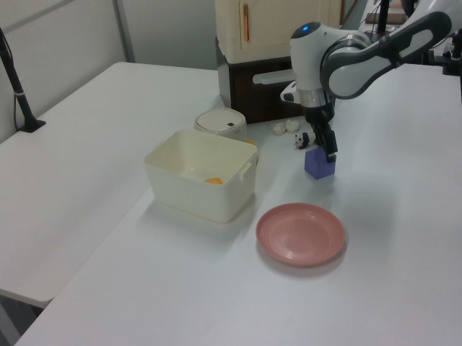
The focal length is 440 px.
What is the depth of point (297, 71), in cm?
100.6
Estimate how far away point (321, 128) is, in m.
1.088
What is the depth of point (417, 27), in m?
0.818
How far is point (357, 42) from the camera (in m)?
0.932
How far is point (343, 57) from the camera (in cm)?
88.0
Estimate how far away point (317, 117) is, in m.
1.070
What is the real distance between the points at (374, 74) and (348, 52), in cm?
7.0
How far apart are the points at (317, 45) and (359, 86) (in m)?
0.140
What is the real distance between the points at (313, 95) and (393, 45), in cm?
22.8
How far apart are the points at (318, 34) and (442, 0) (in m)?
0.245
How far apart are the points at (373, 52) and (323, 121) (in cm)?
25.0
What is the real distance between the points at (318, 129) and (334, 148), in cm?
6.5
